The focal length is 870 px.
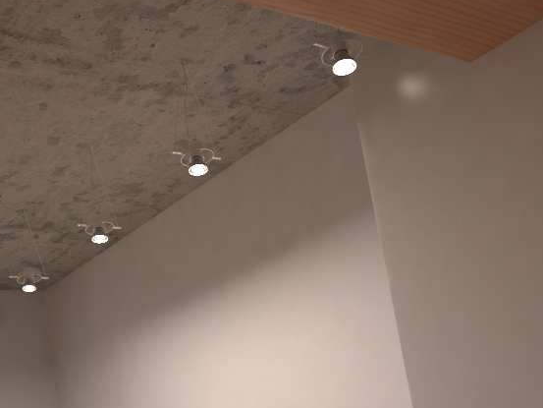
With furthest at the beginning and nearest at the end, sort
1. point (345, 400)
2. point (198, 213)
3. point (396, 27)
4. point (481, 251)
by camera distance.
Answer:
point (198, 213), point (345, 400), point (481, 251), point (396, 27)

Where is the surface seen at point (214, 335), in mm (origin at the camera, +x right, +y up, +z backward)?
(-308, -712, -4666)

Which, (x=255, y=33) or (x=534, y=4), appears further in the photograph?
(x=255, y=33)

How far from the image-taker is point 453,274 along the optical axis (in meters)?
2.58

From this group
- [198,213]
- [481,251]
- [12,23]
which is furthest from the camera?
[198,213]

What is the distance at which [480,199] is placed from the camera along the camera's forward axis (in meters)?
2.53

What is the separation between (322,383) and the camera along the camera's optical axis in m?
3.98

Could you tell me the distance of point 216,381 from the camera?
182 inches

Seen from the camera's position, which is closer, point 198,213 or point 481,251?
point 481,251

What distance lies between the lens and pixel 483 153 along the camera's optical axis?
2543 millimetres

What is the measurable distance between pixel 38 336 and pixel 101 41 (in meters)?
3.48

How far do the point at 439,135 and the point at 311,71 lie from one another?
1255 mm

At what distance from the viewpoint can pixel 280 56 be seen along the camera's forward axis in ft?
12.0

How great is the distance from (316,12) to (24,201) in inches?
112

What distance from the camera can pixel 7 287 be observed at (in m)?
6.13

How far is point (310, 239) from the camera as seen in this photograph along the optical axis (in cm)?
413

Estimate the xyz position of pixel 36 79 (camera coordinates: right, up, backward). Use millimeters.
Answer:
(-928, 491, -3461)

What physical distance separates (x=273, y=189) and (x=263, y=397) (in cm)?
104

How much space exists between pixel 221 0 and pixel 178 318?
225cm

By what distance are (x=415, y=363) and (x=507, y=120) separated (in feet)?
2.46

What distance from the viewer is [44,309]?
6322 mm

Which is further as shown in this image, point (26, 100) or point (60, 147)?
point (60, 147)

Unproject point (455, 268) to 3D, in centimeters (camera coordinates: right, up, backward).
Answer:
(53, -19, -258)
